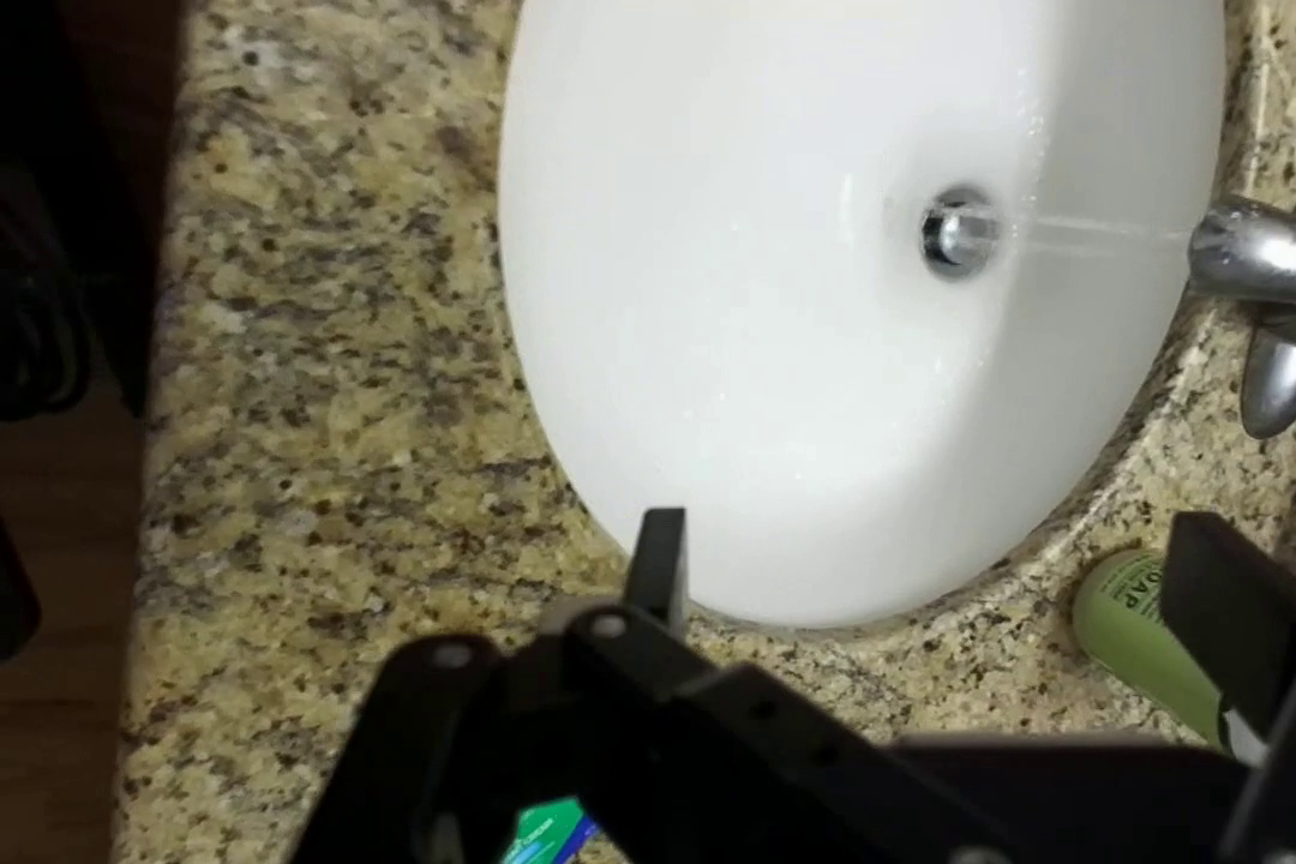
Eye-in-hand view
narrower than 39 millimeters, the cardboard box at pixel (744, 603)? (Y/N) I don't see any cardboard box in this image.
